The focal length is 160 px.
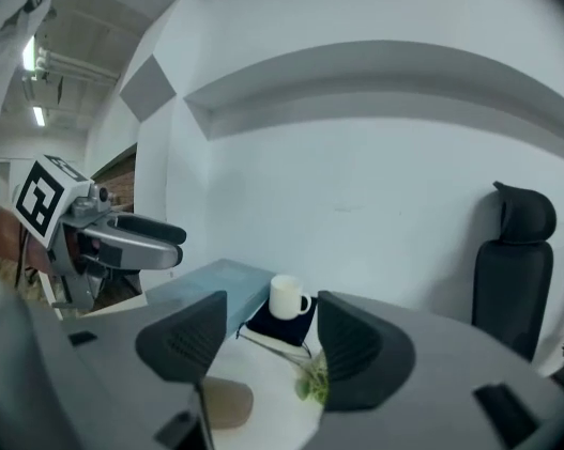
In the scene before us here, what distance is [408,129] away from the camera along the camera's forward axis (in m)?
0.383

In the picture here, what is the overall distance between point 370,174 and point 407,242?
232 mm

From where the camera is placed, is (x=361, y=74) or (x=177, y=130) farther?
(x=177, y=130)

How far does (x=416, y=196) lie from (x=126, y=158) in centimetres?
205.8

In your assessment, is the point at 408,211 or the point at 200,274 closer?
the point at 408,211

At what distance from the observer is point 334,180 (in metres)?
0.489

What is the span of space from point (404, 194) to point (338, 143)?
252mm

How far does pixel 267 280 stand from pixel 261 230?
189 mm

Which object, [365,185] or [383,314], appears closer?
[383,314]

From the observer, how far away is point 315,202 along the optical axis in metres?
0.518

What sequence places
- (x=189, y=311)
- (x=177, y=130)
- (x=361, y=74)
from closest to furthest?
1. (x=189, y=311)
2. (x=361, y=74)
3. (x=177, y=130)

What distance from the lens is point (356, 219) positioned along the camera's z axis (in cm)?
47.9

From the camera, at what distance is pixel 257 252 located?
2.018 ft

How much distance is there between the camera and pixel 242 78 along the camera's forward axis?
1.388ft

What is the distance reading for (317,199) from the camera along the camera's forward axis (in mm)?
515

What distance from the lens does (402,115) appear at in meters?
0.380

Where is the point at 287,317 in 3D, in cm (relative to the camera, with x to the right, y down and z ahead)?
(1.7, 24.0, 39.0)

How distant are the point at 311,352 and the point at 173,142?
2.630 feet

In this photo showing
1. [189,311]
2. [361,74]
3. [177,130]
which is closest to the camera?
[189,311]

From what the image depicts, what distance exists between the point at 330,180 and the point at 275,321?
0.435m

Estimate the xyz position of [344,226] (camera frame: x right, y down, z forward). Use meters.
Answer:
(0.194, 0.005, 0.494)

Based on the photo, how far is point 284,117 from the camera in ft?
1.694

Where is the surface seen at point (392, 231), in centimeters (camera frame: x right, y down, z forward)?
(33.3, 2.4, 44.4)
